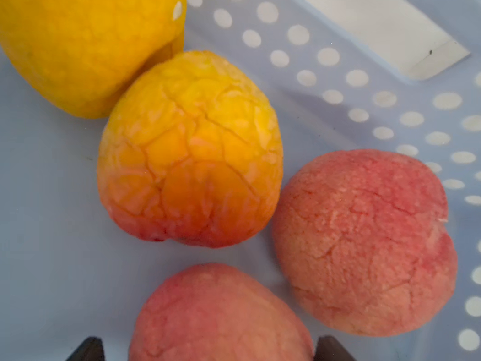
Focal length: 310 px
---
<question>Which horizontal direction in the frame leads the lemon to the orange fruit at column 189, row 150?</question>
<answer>Right.</answer>
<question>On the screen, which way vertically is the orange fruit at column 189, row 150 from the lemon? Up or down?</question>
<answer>Down.</answer>
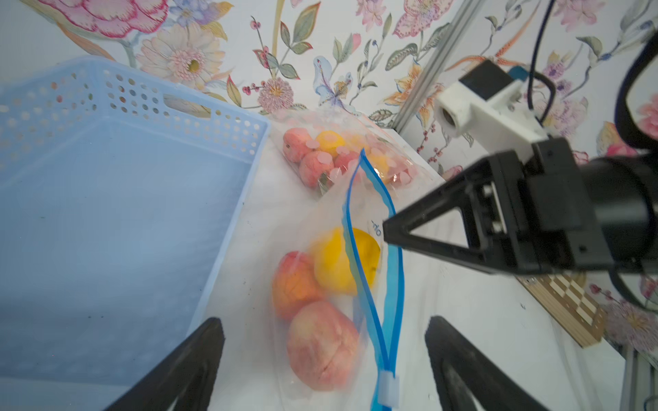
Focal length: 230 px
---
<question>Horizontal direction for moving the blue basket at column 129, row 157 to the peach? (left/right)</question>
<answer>Right.</answer>
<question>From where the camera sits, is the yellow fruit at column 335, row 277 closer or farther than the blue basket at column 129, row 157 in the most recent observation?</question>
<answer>Closer.</answer>
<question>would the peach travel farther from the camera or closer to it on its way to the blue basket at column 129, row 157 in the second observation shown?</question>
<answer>Farther.</answer>
